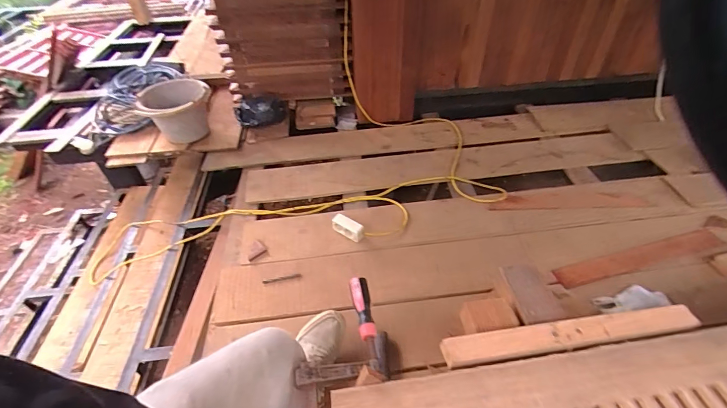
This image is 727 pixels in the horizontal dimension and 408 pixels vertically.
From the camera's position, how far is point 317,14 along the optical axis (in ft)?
4.779

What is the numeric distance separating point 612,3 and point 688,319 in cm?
155.1

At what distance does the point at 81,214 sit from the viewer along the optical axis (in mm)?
2132

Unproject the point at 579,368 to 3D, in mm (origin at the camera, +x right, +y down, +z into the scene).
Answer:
(270, 206, 454)

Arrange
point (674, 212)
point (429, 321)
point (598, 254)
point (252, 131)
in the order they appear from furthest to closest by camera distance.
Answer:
point (252, 131) > point (674, 212) > point (598, 254) > point (429, 321)

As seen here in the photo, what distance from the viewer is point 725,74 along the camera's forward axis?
5.334ft

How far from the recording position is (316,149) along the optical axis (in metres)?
1.566

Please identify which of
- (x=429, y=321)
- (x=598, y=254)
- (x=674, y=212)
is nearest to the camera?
(x=429, y=321)

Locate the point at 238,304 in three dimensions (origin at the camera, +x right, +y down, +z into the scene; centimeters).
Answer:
(-36.5, 29.2, 105.1)

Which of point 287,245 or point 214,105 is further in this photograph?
point 214,105

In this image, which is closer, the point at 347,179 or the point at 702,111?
the point at 347,179

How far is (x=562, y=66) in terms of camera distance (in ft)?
5.545

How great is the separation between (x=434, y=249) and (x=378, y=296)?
0.248m

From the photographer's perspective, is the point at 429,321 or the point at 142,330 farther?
the point at 142,330

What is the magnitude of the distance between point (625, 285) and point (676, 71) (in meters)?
1.282

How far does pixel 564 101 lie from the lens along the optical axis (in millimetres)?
1761

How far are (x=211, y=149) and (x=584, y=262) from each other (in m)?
1.499

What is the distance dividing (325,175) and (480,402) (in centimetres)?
109.8

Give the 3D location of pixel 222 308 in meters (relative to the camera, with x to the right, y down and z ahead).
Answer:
(-0.410, 0.305, 1.050)

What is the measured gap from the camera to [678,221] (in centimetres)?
121.9

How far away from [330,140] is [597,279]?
1122mm

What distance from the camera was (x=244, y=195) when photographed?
1.367 m

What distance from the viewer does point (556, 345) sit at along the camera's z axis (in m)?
0.488
